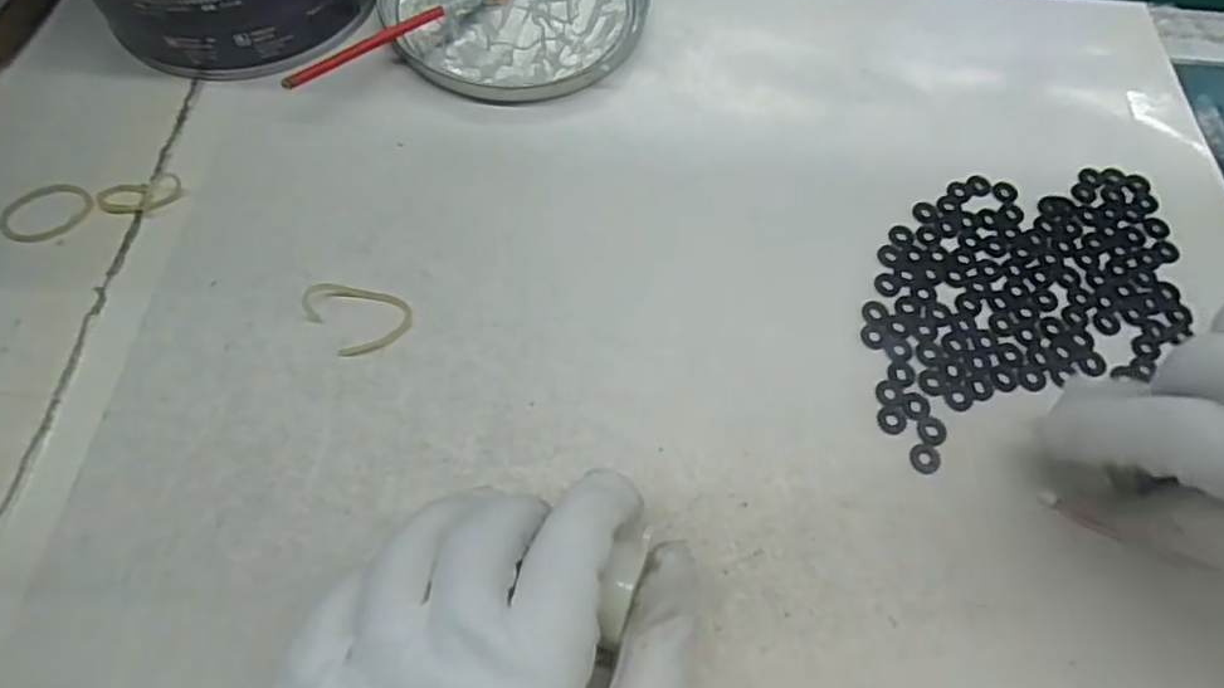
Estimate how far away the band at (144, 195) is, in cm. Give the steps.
Edges: (98, 207), (182, 185)
Real size ≈ 3.6 cm
Size in pixels = √((182 − 98)² + (207 − 185)²) = 87 px
Focal length ≈ 720 px
Depth = focal length × real size ÷ size in pixels = 720 × 3.6 ÷ 87 = 29.8 cm
